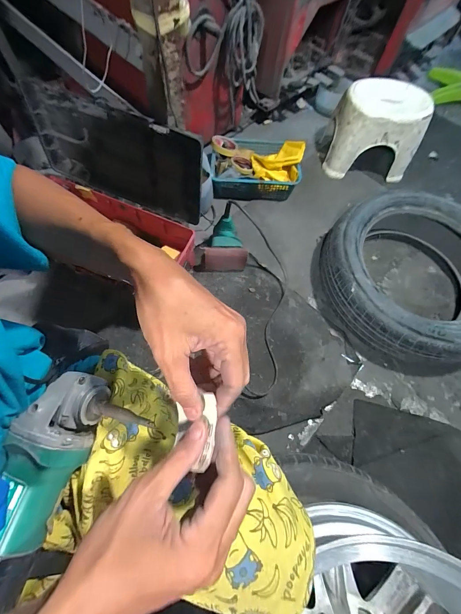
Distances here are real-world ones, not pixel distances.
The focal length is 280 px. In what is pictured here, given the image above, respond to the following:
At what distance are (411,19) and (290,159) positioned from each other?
77.1cm

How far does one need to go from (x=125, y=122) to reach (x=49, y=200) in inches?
15.57

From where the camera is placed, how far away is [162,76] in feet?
1.67

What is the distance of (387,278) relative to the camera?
89.8cm

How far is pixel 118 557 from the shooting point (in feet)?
0.56

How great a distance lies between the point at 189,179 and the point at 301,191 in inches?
24.21

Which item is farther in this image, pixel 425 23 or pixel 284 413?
pixel 425 23

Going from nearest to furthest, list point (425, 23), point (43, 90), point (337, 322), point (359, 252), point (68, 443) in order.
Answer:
point (68, 443)
point (43, 90)
point (359, 252)
point (337, 322)
point (425, 23)

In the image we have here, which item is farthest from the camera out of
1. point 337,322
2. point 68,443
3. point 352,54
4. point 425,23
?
point 352,54

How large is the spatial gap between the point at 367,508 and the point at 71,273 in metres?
0.93

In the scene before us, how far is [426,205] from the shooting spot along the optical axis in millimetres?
845

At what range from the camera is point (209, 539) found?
176mm

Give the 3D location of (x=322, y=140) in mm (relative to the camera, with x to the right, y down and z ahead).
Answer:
(385, -697, 1174)

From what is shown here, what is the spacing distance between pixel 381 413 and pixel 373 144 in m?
0.87

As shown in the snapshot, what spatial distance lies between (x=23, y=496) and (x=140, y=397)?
13.4 centimetres

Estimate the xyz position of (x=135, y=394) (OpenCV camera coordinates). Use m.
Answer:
(-0.115, 0.107, 0.340)

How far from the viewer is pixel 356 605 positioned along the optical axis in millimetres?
422

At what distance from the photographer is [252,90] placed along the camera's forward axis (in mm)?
971

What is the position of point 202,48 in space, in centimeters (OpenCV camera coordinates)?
(-8.1, -73.9, 80.1)

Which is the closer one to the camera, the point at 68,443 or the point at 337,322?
the point at 68,443

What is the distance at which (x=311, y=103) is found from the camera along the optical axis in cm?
128.2

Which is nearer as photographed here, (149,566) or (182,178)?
(149,566)

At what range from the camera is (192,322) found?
0.22 meters
